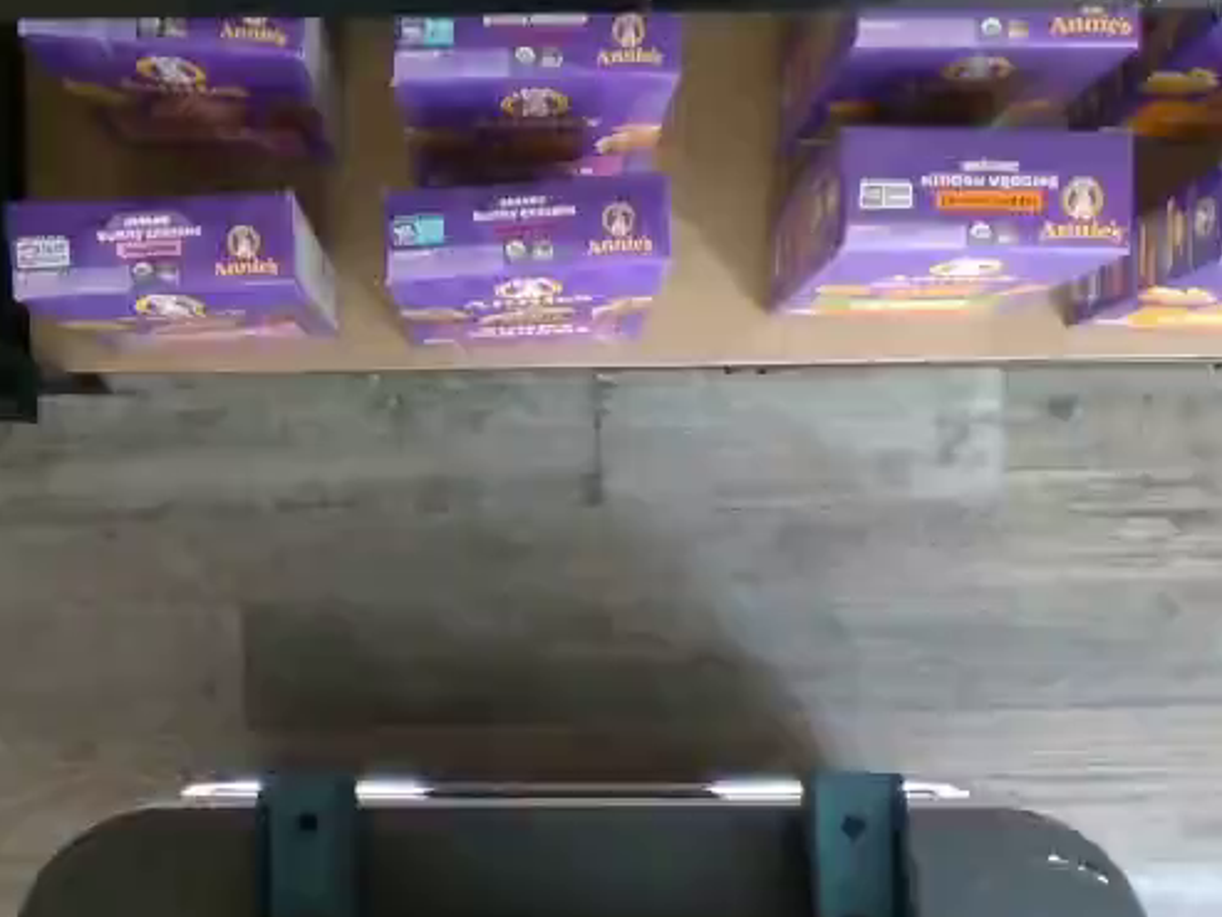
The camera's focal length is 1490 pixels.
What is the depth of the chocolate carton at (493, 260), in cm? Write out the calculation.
Actual size ≈ 13.6 cm
Endpoints: (387, 265), (667, 254)
Size in pixels = √((667 - 387)² + (265 - 254)²) = 280 px
Depth = focal length × actual size / size in pixels = 1490 × 13.6 / 280 = 72.4 cm
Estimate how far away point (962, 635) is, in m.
0.995
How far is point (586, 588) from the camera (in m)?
1.003
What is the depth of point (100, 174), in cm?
92.4
